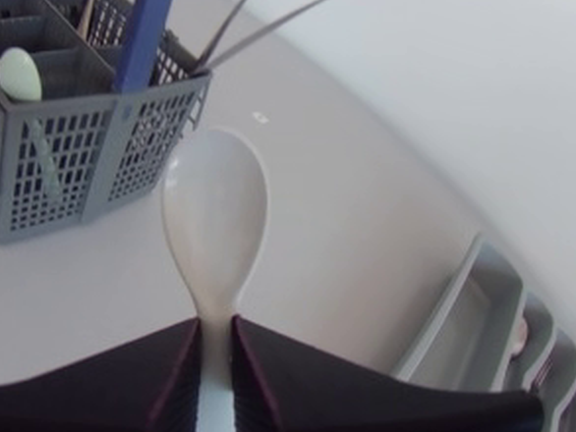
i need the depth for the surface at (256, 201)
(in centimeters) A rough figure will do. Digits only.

10

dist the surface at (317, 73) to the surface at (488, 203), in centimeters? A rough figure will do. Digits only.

36

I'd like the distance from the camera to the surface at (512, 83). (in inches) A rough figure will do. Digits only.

24

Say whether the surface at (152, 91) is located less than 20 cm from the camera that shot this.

No.

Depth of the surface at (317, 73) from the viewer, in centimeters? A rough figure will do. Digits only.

73

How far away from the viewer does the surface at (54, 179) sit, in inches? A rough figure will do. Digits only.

9

